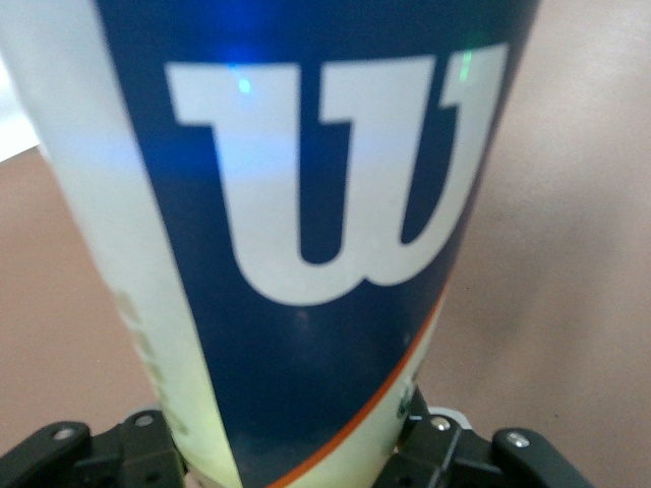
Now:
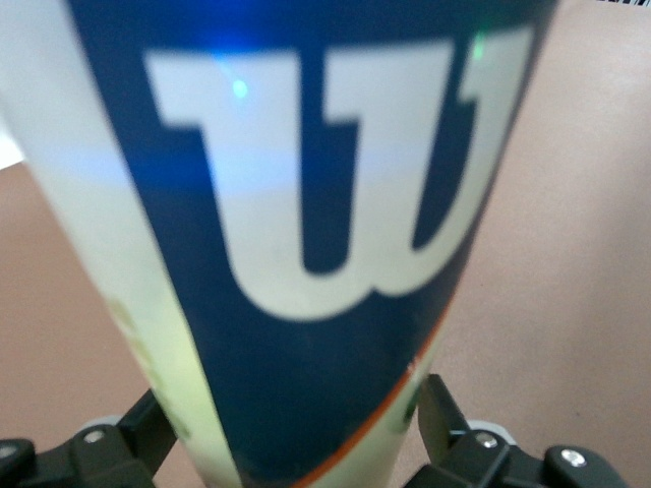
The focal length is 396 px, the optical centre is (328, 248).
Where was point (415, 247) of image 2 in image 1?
moved
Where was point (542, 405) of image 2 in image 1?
[524, 407]
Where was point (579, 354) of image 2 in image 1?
[559, 357]
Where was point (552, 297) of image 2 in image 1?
[536, 300]
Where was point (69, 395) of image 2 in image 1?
[67, 407]
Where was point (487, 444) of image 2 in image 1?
on the gripper
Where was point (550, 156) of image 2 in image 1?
[537, 154]
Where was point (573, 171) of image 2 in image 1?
[558, 170]
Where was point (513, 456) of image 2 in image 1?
on the gripper
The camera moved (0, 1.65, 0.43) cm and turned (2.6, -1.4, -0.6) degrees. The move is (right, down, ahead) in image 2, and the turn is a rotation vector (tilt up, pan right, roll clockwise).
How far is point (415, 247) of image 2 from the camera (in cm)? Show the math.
In image 1: it moved, so can't triangulate
Estimated depth: about 7.6 cm
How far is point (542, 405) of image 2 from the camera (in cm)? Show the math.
In image 1: (524, 407)
Lens distortion: small
Without the rotation = (524, 407) rotated by (-2.6, 1.4, 0.6) degrees = (538, 433)
Shift in y = 433 - 405 = 28 px
Pixels from centre = 433 - 248 = 185 px
Depth = (focal length * move down - pixels from centre * move ahead) / shift = (396 * 1.65 - 185 * 0.43) / 28 = (653.4 - 79.55) / 28 = 573.85 / 28 = 20.5 cm
